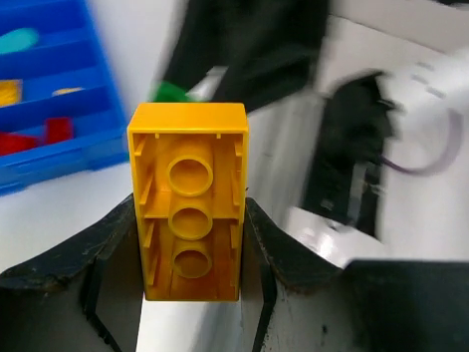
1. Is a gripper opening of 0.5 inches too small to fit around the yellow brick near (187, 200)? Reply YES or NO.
YES
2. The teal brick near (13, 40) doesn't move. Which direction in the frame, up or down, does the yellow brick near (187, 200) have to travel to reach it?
up
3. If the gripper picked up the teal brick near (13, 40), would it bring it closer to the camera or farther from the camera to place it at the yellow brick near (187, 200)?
closer
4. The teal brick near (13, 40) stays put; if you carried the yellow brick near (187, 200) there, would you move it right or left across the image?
left
